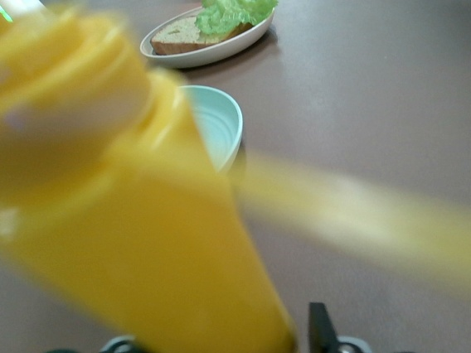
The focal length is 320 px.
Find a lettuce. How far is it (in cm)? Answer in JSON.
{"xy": [221, 16], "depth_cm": 41.8}
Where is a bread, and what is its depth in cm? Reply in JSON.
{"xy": [179, 37], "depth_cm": 44.1}
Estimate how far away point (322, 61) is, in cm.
35.2
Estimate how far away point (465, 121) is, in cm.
23.7
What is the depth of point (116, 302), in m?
0.068
